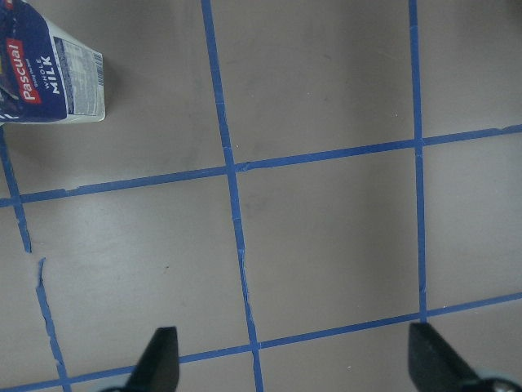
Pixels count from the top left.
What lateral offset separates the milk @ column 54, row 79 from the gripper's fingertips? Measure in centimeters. 17.6 left
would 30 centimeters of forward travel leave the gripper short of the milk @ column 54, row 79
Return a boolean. False
